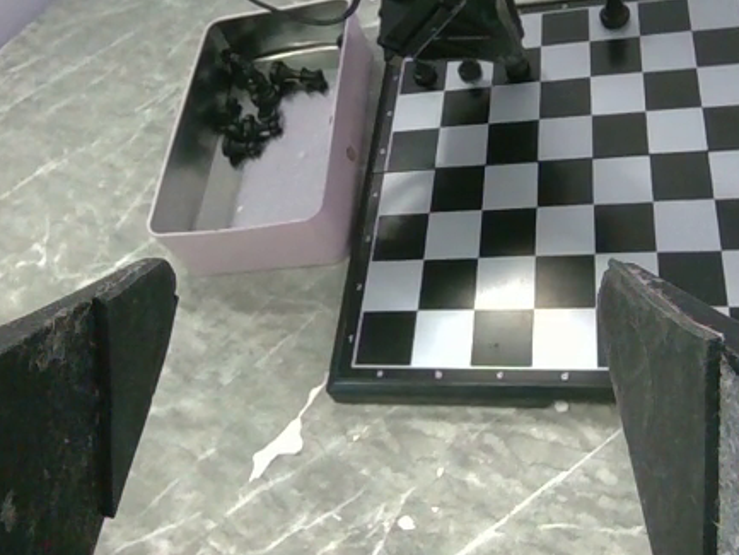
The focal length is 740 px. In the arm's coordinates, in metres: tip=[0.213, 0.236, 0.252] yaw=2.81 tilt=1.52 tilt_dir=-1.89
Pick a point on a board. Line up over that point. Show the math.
Board: pixel (668, 157)
Where the gripper would land: (537, 544)
Offset right in the picture: about 0.096 m
Offset up in the picture: about 0.192 m
Picture right, in the arm's axes = (cos(yaw), sin(yaw)) = (cos(2.81), sin(2.81)) = (-0.946, 0.326)
Picture up, in the arm's axes = (-sin(yaw), cos(yaw)) = (-0.326, -0.946)
Move = offset right * picture right + offset up * picture up = 0.096 * (-0.946, 0.326) + 0.192 * (-0.326, -0.946) = (-0.153, -0.150) m
Target = tip + move = (0.213, 0.236) + (-0.153, -0.150) = (0.060, 0.086) m
Length of the move = sqrt((-0.153)^2 + (-0.150)^2) = 0.214 m
Lined up to begin with (within 0.02 m)? 0.214 >= 0.02, so no
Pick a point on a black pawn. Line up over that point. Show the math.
Black pawn: pixel (613, 12)
Where the gripper would land: (537, 544)
Offset right in the picture: about 0.084 m
Offset up in the picture: about 0.306 m
Picture right, in the arm's axes = (cos(yaw), sin(yaw)) = (cos(2.81), sin(2.81)) = (-0.946, 0.326)
Picture up, in the arm's axes = (-sin(yaw), cos(yaw)) = (-0.326, -0.946)
Move = offset right * picture right + offset up * picture up = 0.084 * (-0.946, 0.326) + 0.306 * (-0.326, -0.946) = (-0.179, -0.262) m
Target = tip + move = (0.213, 0.236) + (-0.179, -0.262) = (0.034, -0.026) m
Length of the move = sqrt((-0.179)^2 + (-0.262)^2) = 0.317 m
Lined up to begin with (within 0.02 m)? 0.317 >= 0.02, so no
